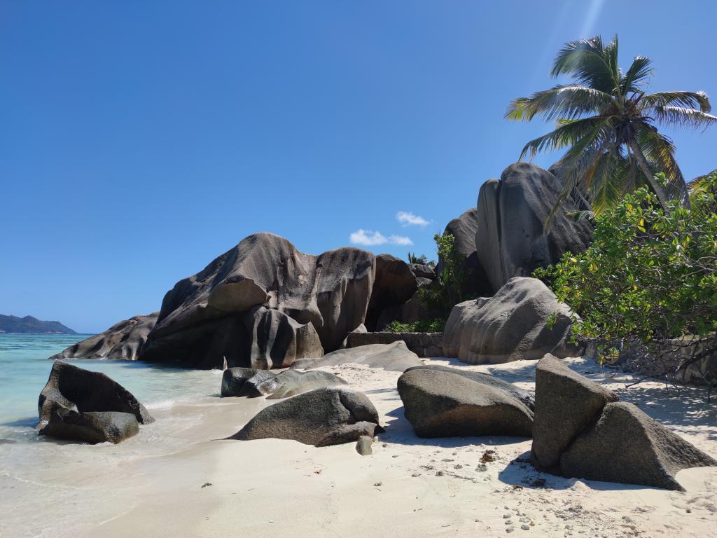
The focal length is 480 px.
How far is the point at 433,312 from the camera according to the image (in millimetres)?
22031

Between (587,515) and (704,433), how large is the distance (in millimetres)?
2347

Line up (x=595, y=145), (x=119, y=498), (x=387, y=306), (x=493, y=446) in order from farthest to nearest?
(x=387, y=306) → (x=595, y=145) → (x=493, y=446) → (x=119, y=498)

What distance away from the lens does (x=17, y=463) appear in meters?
4.87

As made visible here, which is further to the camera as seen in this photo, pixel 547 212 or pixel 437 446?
pixel 547 212

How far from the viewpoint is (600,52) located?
1456 centimetres

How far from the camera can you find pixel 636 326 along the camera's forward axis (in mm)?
5926

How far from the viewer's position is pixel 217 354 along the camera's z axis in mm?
18203

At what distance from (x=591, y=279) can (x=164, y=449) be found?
588cm

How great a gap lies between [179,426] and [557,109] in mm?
13084

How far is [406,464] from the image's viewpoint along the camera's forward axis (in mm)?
3895

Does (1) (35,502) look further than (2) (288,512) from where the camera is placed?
Yes

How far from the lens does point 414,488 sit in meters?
3.32

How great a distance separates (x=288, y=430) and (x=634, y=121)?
13777 mm

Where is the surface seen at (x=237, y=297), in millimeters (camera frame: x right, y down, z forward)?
(-4633, 1088, 18531)

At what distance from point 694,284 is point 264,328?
47.9ft

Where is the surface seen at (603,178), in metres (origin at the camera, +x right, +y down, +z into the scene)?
(7.17, -2.66, 14.15)

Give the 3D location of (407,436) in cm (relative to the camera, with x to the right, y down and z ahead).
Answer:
(49, 169, 489)

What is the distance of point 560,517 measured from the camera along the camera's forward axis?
2732 millimetres

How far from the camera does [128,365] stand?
19.2m

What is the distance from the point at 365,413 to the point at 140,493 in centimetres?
231

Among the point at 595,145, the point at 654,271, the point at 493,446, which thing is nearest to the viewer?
the point at 493,446

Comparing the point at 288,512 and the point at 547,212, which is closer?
the point at 288,512
